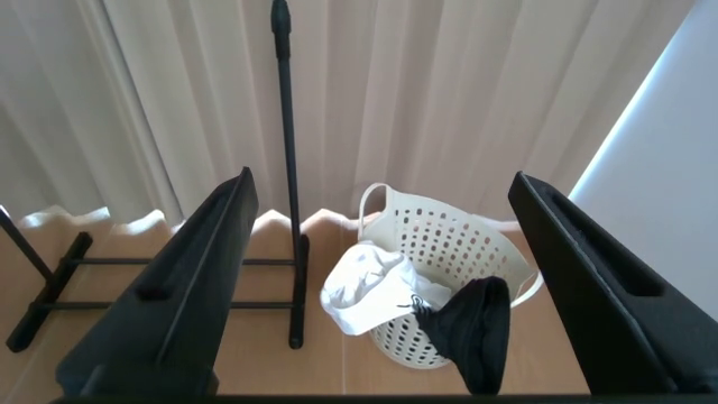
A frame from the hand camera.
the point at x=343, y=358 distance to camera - 102.9 cm
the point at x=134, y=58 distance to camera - 90.1 cm
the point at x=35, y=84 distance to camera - 98.4 cm
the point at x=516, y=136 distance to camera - 115.0 cm
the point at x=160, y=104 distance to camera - 100.5 cm
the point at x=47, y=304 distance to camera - 106.0 cm
